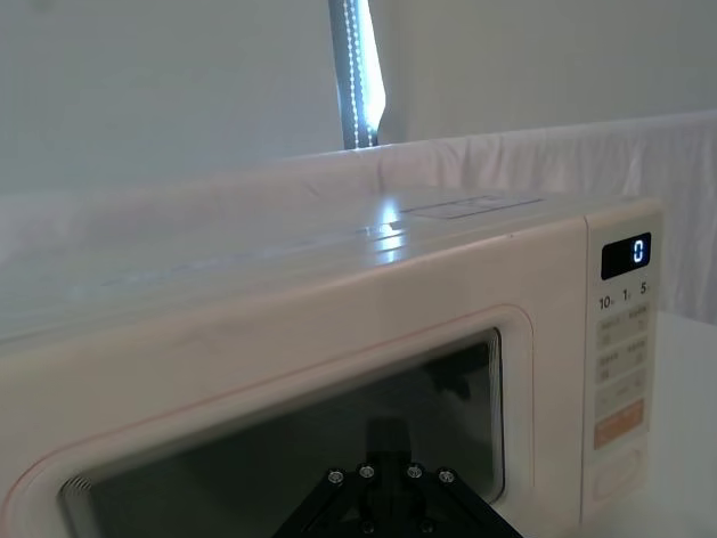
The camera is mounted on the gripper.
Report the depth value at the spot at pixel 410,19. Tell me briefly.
0.797 m, roughly.
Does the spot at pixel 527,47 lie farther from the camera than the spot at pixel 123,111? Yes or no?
yes
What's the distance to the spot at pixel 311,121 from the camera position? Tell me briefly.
Estimated at 0.771 m.
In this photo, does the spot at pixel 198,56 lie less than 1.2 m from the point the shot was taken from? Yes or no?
yes
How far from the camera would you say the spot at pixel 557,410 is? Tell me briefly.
0.298 m or so.
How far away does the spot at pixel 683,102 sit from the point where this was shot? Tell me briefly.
Looks like 1.023 m.
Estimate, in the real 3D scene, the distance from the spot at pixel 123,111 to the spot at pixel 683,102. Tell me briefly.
They're about 1.157 m apart.
